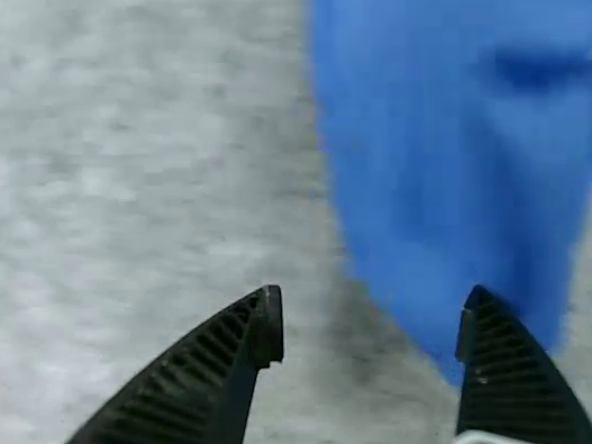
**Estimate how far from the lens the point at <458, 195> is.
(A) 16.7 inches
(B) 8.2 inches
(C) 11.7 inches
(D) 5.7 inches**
D

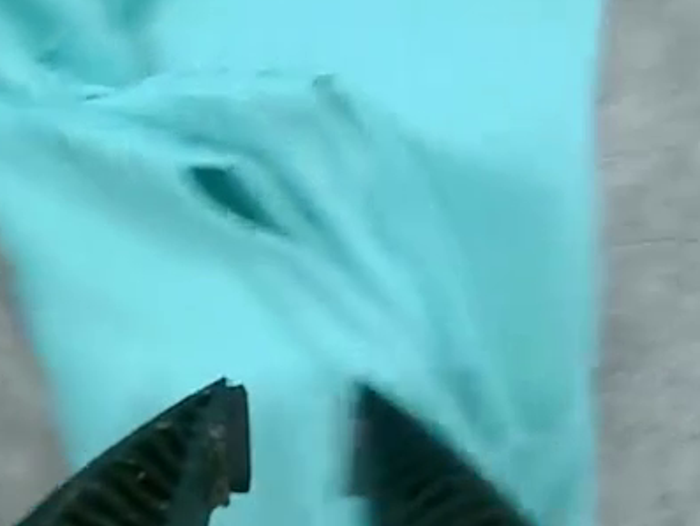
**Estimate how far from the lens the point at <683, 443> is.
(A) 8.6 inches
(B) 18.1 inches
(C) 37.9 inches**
A

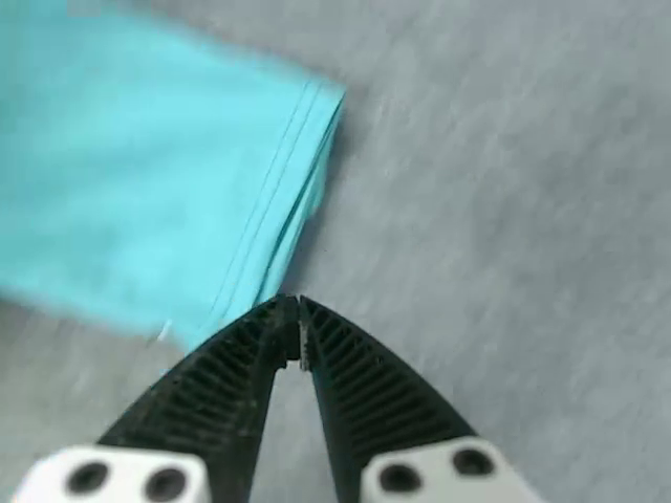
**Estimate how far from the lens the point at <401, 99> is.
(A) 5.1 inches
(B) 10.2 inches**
B

